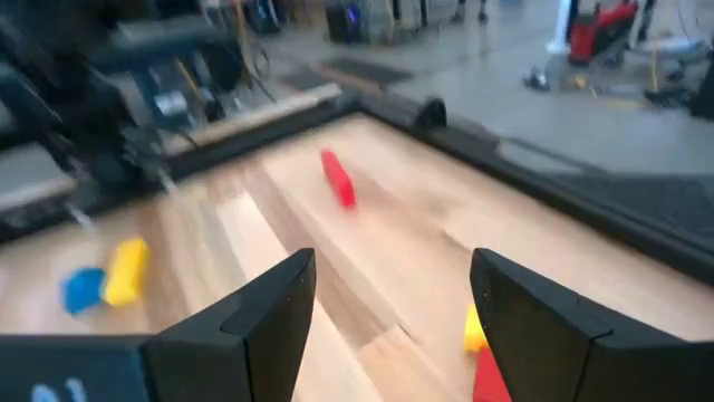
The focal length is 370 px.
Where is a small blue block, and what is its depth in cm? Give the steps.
Location: (83, 284)
Endpoints: (84, 268), (84, 309)
Size in the image = 309 − 268 = 41 px
Real size ≈ 3.9 cm
Depth = focal length × real size ÷ size in the image = 370 × 3.9 ÷ 41 = 35.2 cm
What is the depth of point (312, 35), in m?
5.491
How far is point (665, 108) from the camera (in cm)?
227.9
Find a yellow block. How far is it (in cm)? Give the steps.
Location: (125, 278)
Endpoints: (111, 268), (142, 275)
Size in the image = √((142 − 111)² + (275 − 268)²) = 32 px
Real size ≈ 3.1 cm
Depth = focal length × real size ÷ size in the image = 370 × 3.1 ÷ 32 = 35.8 cm
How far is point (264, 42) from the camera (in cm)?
529.7
